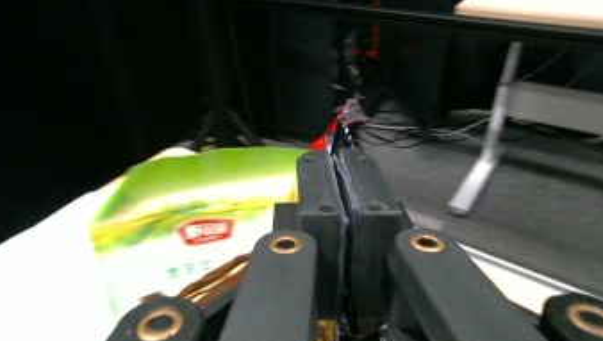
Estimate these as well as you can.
* **the green pouch at <191, 225> depth:** 0.9 ft.
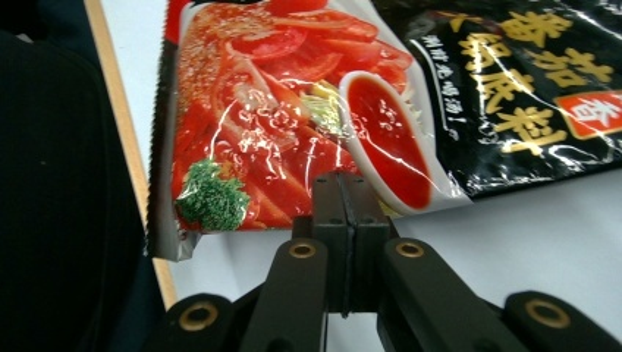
* **the packet at <352, 103> depth:** 0.5 ft.
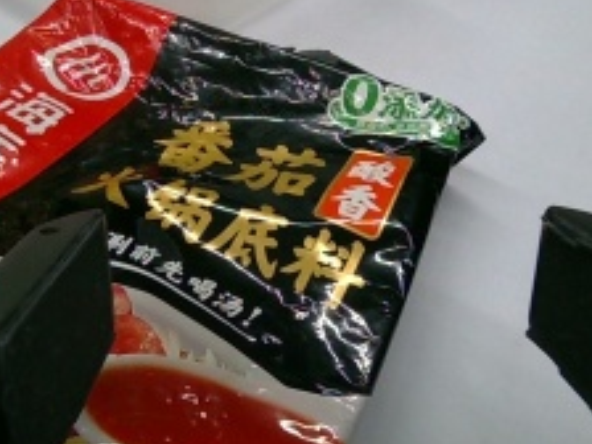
* **the spot at <141, 96> depth:** 0.6 ft.
